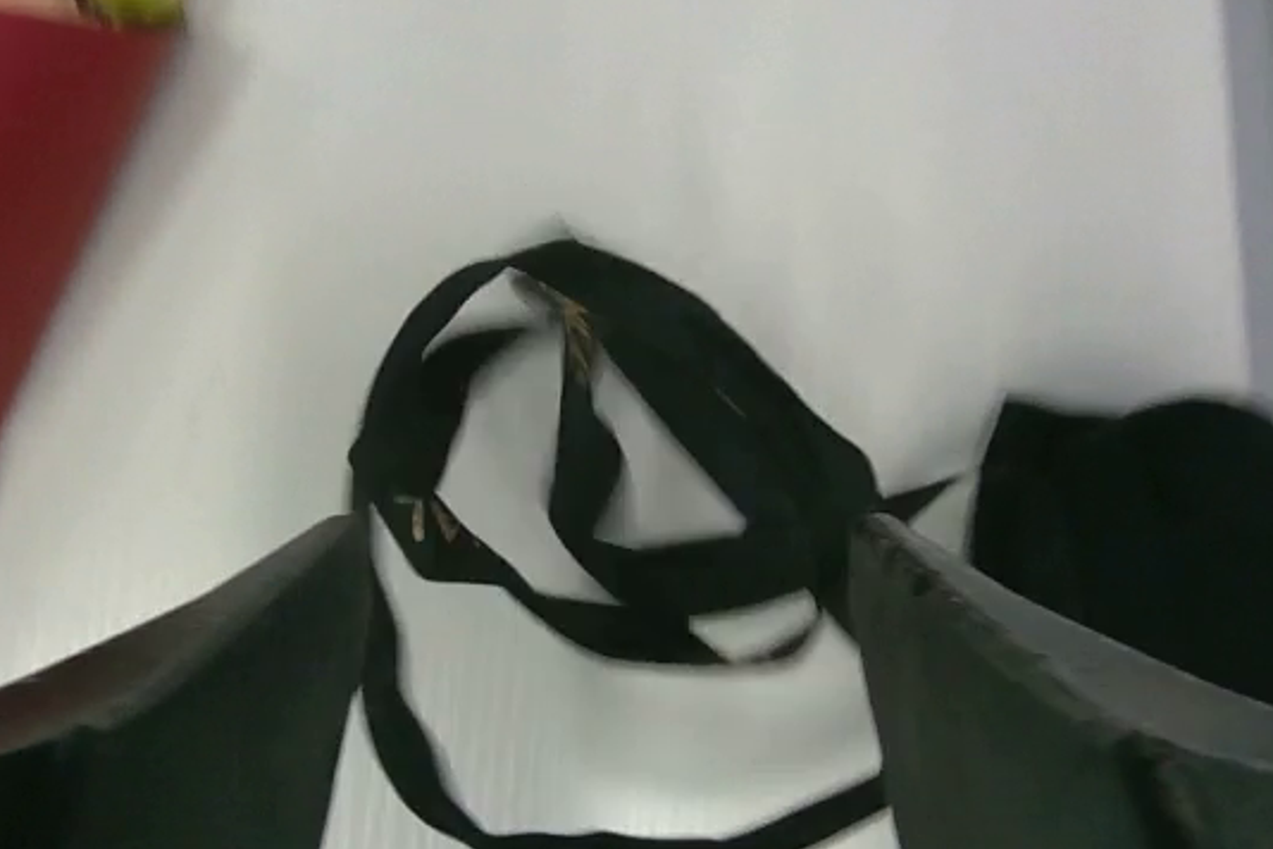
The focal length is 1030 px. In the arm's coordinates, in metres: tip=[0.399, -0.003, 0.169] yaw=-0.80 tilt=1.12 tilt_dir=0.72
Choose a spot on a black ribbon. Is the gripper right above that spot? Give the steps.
Black ribbon: pixel (795, 475)
Where the gripper would land: (560, 597)
Offset right in the picture ≈ 0.069 m
Offset up in the picture ≈ 0.036 m
Picture right, in the arm's axes = (cos(yaw), sin(yaw)) = (cos(-0.80), sin(-0.80)) = (0.697, -0.717)
Picture up, in the arm's axes = (-sin(yaw), cos(yaw)) = (0.717, 0.697)
Move = offset right × picture right + offset up × picture up = 0.069 × (0.697, -0.717) + 0.036 × (0.717, 0.697) = (0.074, -0.024) m
Goal = tip + move = (0.399, -0.003) + (0.074, -0.024) = (0.473, -0.027) m
Distance to move = √(0.074² + (-0.024)²) = 0.078 m
Lined up (within 0.02 m)? 0.078 ≥ 0.02, so no
